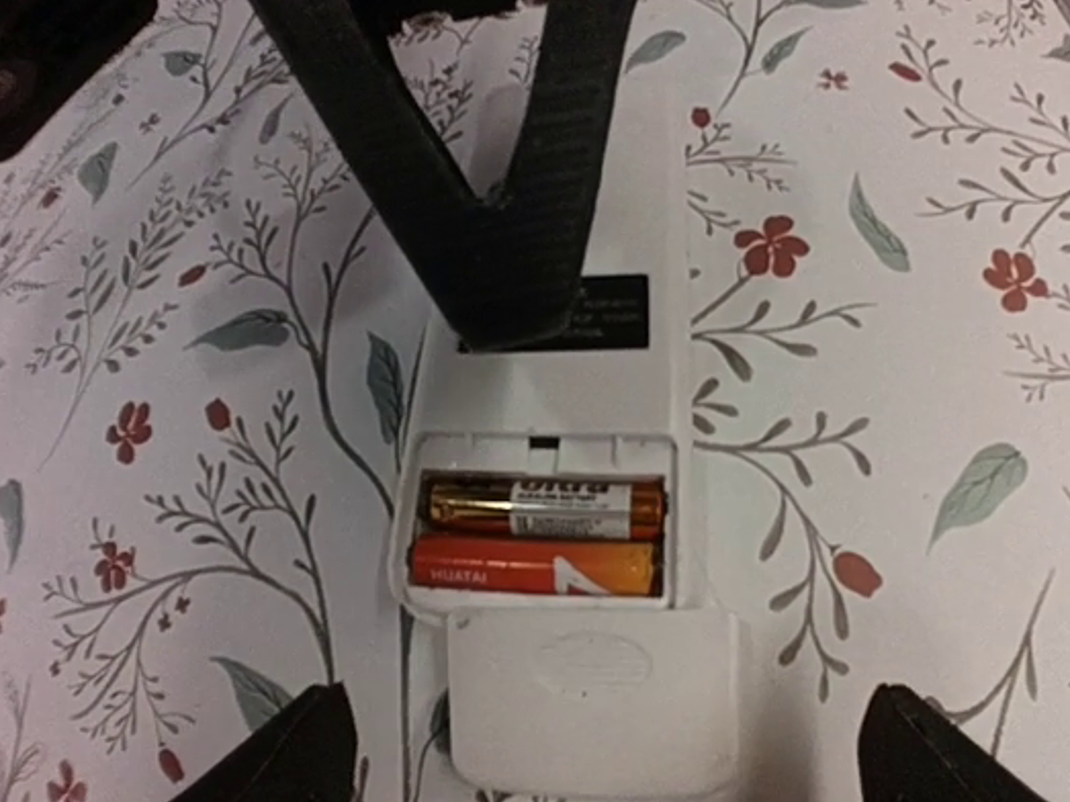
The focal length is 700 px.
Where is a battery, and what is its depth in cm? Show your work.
Position in the image: (477, 563)
Edge pixels: (410, 560), (657, 571)
Apparent size = √((657 − 410)² + (571 − 560)²) = 247 px
Real size ≈ 4.4 cm
Depth = focal length × real size ÷ apparent size = 700 × 4.4 ÷ 247 = 12.5 cm
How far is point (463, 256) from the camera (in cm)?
8.0
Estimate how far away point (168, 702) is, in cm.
12.0
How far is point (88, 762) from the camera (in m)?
0.113
